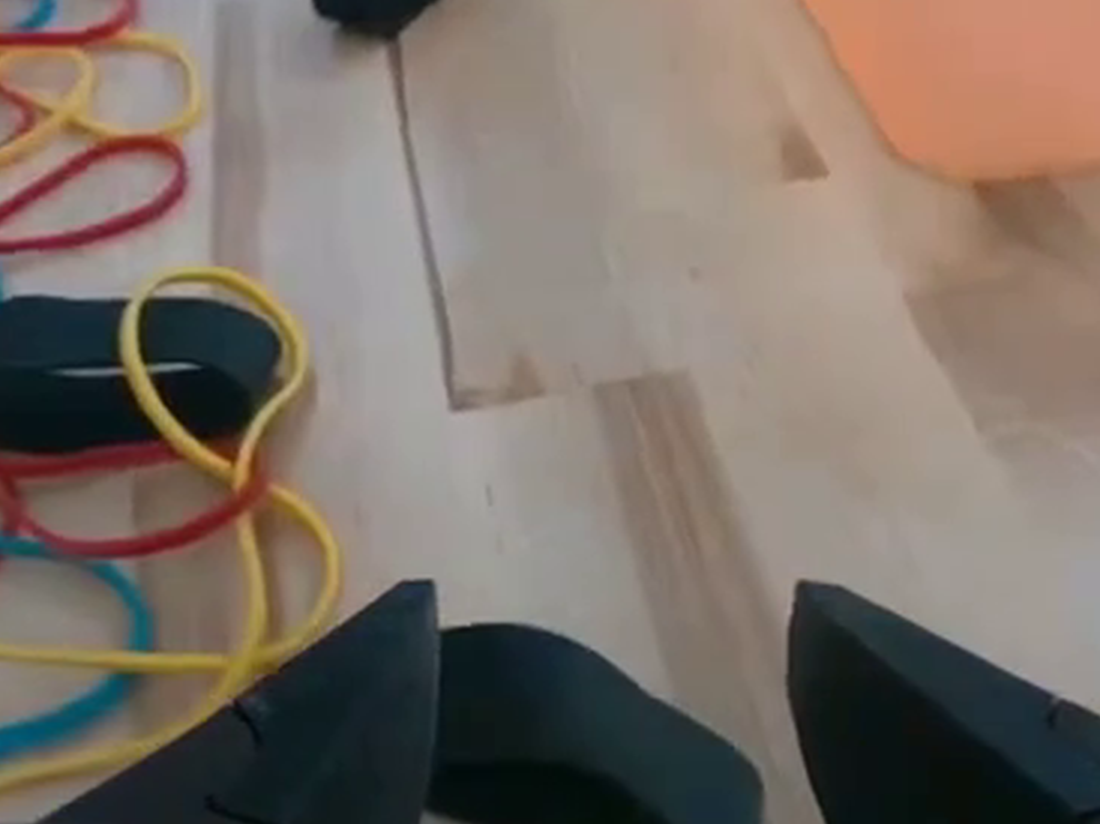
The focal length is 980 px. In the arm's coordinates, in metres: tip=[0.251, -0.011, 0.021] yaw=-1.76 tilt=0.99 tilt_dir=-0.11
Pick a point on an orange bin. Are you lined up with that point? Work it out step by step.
Orange bin: at (1044, 49)
Going straight down, the gripper lands at: (638, 701)
Error right in the picture ≈ 0.099 m
Error up in the picture ≈ 0.156 m
Picture right, in the arm's axes = (cos(yaw), sin(yaw)) = (cos(-1.76), sin(-1.76)) = (-0.188, -0.982)
Picture up, in the arm's axes = (-sin(yaw), cos(yaw)) = (0.982, -0.188)
Move = error right × picture right + error up × picture up = 0.099 × (-0.188, -0.982) + 0.156 × (0.982, -0.188) = (0.135, -0.127) m
Goal = tip + move = (0.251, -0.011) + (0.135, -0.127) = (0.386, -0.138) m
Distance to move = √(0.135² + (-0.127)²) = 0.185 m
Lined up (within 0.02 m)? 0.185 ≥ 0.02, so no
